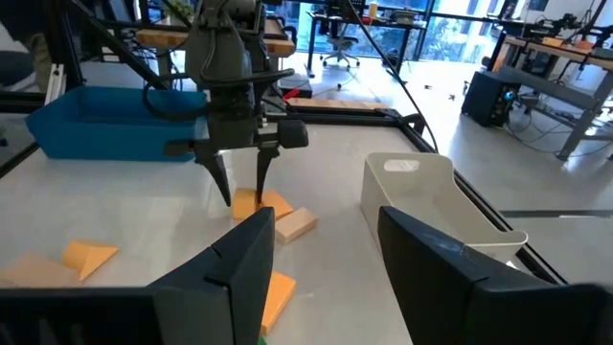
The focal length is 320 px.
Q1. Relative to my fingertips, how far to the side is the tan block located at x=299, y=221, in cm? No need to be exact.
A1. 2 cm to the left

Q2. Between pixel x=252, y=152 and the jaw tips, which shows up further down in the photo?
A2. The jaw tips

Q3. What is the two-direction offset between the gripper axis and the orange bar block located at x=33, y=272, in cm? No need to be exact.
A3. 27 cm to the left; 14 cm down

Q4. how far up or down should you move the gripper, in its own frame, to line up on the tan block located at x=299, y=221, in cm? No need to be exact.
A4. 15 cm down

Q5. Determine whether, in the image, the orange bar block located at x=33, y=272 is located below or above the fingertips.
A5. Below

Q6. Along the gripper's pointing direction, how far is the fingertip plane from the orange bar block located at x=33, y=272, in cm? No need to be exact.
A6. About 14 cm

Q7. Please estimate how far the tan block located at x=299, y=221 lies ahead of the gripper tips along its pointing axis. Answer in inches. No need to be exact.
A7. About 11 in

